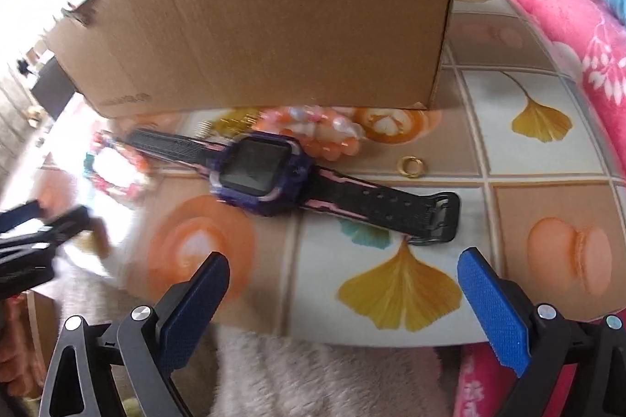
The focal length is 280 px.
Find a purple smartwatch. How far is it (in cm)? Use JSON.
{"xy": [264, 173], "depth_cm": 13.1}
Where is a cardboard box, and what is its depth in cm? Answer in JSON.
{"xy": [315, 6], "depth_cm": 11.5}
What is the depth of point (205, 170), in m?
0.148
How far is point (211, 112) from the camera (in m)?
0.184
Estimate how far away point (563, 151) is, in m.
0.137
